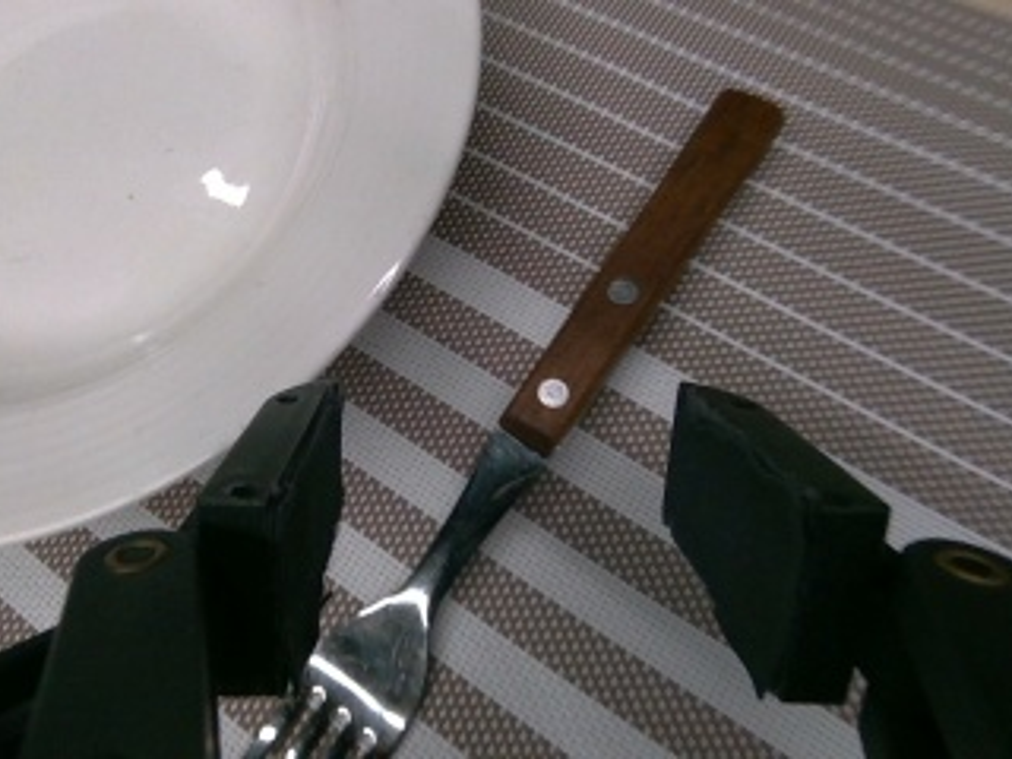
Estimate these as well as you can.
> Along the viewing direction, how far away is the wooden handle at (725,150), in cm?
Approximately 15.8 centimeters
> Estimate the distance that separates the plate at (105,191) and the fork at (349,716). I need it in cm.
Approximately 14.1 centimeters
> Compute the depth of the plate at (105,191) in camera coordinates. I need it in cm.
Approximately 17.7 centimeters
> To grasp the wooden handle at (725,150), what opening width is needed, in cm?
Approximately 1.5 centimeters
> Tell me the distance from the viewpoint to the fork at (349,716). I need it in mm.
Approximately 140 millimeters
